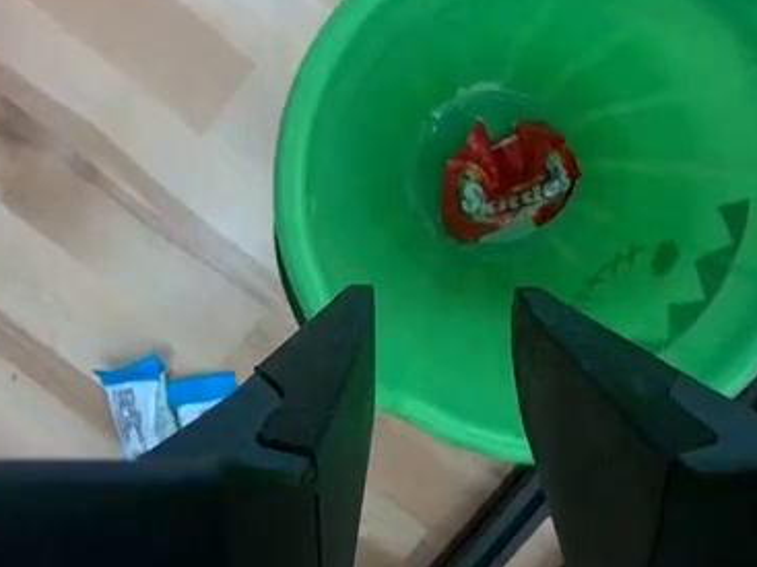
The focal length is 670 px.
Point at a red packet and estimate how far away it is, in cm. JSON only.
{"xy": [512, 176], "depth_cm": 31.5}
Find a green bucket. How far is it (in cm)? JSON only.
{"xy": [562, 15], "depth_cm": 25.4}
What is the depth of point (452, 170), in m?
0.313
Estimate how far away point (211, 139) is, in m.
0.328
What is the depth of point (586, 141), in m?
0.319
